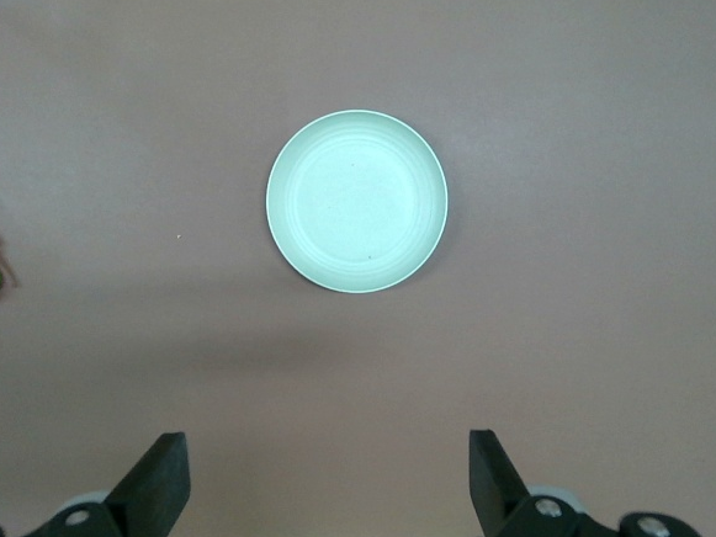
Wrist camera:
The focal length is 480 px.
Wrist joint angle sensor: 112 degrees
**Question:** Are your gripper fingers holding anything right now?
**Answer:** No, they're empty.

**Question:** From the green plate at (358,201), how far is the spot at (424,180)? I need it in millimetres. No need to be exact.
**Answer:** 88

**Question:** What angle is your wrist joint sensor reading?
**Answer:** My wrist joint sensor reads 112 degrees.

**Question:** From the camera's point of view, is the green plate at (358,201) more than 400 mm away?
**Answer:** Yes

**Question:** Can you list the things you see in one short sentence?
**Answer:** I see a pale green plate on a plain greyish-brown surface, my two dark gripper fingers, and a bit of something dark at the left edge.

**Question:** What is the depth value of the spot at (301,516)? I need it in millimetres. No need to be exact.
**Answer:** 670

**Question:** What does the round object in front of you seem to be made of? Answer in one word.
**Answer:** Plastic

